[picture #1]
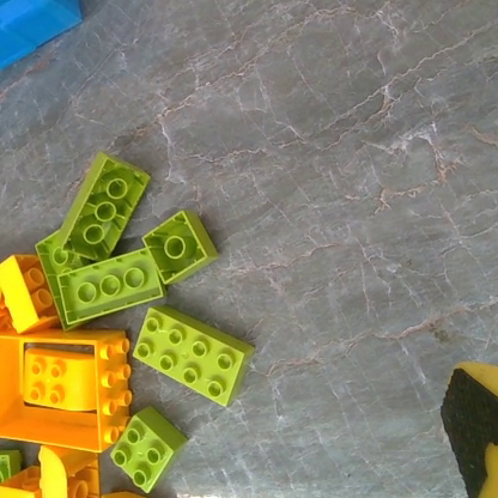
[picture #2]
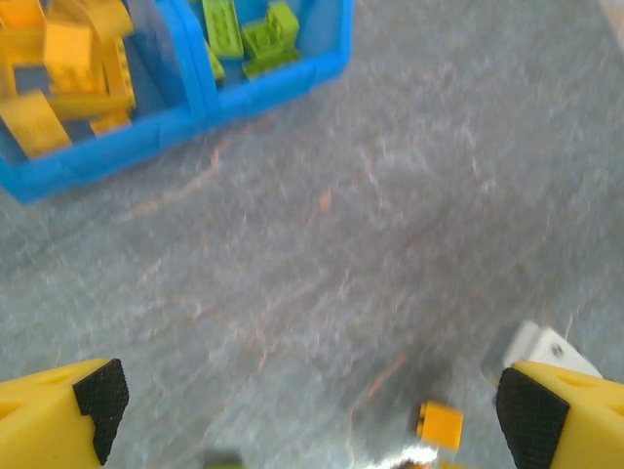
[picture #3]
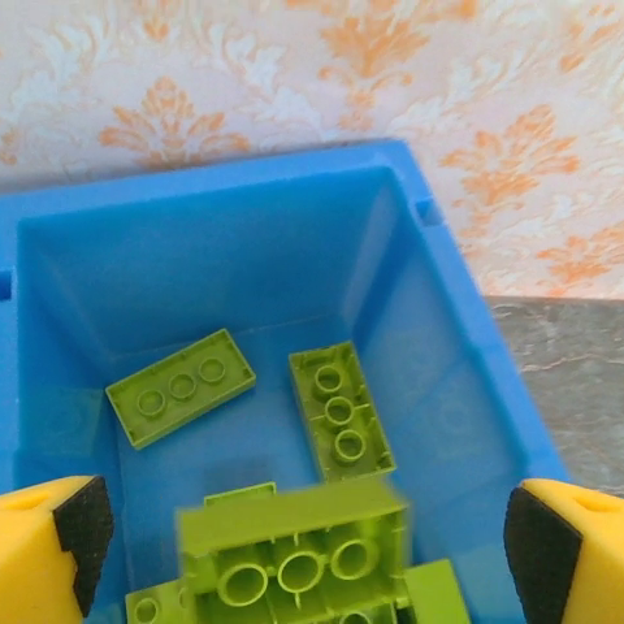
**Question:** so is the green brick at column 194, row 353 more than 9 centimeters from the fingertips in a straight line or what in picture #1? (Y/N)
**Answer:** Y

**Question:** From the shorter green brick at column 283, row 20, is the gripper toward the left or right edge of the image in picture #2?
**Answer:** right

